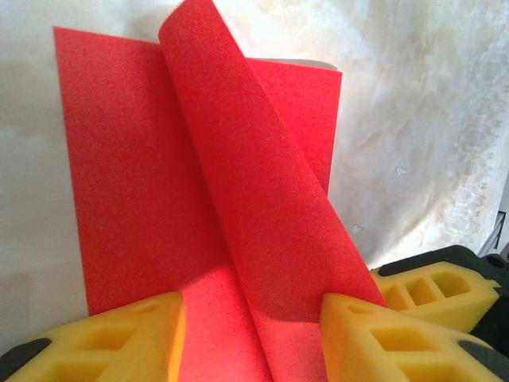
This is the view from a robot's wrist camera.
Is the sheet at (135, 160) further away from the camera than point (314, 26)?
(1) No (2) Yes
1
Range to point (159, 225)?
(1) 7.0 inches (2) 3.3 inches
2
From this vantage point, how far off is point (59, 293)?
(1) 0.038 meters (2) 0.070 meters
2
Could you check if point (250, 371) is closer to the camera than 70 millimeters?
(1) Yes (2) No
2
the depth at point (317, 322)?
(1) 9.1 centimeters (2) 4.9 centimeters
1
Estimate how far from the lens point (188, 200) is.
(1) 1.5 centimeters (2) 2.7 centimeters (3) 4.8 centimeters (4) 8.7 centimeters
4
